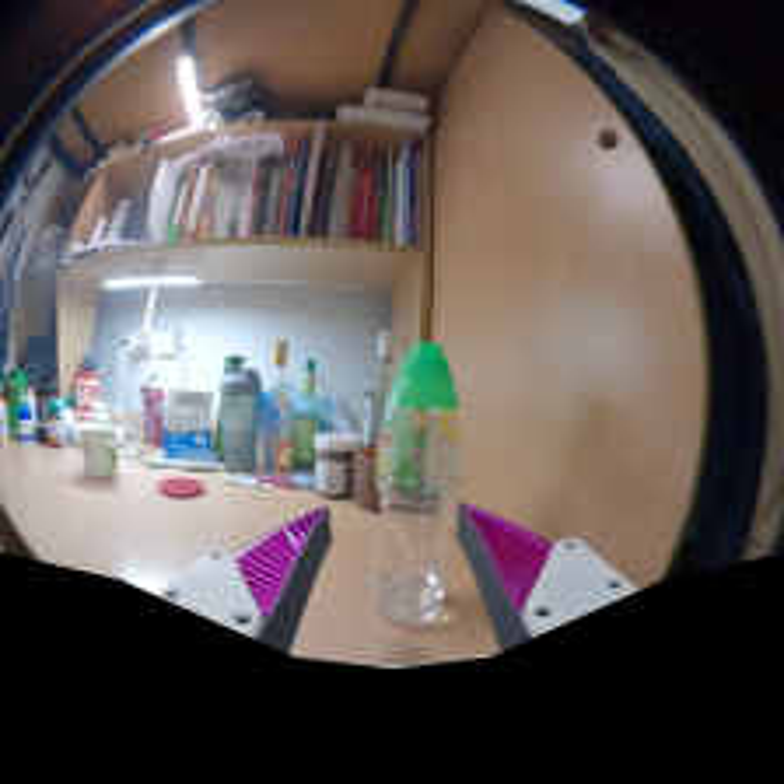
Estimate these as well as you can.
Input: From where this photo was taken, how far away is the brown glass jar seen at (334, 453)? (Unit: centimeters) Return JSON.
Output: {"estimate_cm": 50.8}
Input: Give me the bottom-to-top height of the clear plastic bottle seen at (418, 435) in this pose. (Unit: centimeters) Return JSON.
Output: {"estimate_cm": 21.7}
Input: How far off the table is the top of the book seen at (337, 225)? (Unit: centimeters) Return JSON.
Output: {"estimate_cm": 72.2}
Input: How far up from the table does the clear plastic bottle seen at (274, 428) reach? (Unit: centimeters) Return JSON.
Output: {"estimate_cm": 24.6}
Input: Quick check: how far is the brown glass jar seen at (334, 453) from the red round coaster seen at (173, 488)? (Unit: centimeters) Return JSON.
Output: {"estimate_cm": 29.7}
